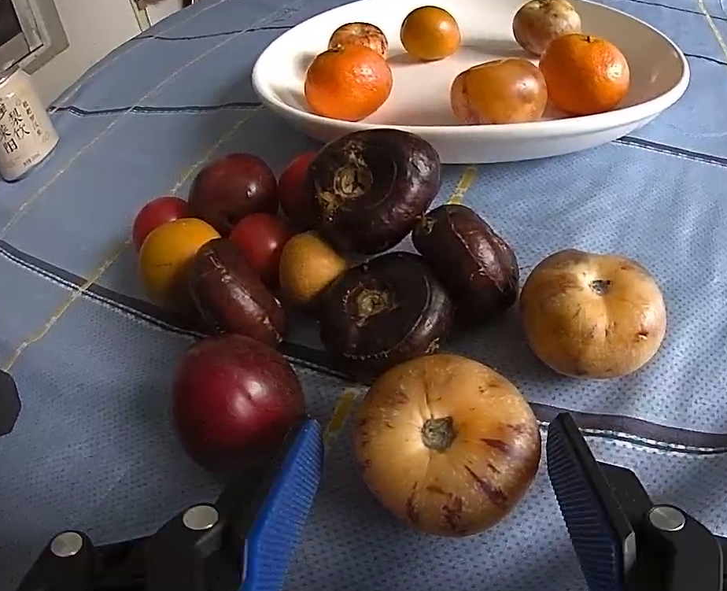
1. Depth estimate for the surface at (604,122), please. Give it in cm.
It's about 16.6 centimetres away.
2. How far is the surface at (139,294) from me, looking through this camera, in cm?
Somewhere near 20.3 centimetres.
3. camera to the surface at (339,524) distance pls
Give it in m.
0.123 metres or so.
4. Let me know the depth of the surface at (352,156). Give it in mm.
Estimated at 158 millimetres.
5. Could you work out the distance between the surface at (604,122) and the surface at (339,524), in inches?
Roughly 6.8 inches in a straight line.
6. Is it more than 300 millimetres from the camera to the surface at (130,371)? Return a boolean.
false
